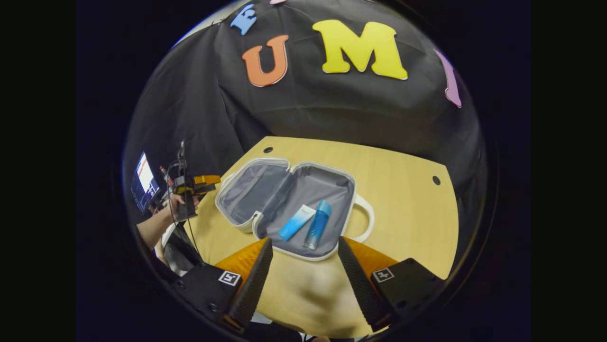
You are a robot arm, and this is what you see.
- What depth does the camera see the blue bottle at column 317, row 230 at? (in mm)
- Roughly 396 millimetres from the viewpoint.
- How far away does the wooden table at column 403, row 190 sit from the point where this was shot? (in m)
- That's 0.460 metres.
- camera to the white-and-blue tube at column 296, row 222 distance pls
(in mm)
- I'd estimate 428 millimetres.
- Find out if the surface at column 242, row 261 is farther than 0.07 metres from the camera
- Yes.
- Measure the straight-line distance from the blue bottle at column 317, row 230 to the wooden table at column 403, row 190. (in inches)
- Close to 13.3 inches.
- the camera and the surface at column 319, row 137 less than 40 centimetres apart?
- No.
